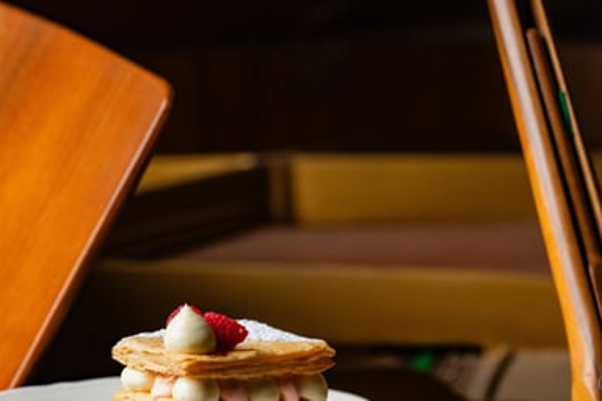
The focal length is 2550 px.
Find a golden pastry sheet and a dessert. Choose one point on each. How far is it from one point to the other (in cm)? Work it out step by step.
Golden pastry sheet: pixel (229, 361), depth ≈ 111.3 cm
Dessert: pixel (220, 400), depth ≈ 112.2 cm
Offset across the image ≈ 1.8 cm
Depth offset = 112.2 − 111.3 = 0.9 cm
Distance = √(offset across the image² + depth offset²) = √(1.8² + 0.9²) = 2.0 cm
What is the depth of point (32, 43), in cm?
149.0
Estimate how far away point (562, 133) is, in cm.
133.0
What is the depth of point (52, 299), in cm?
135.7
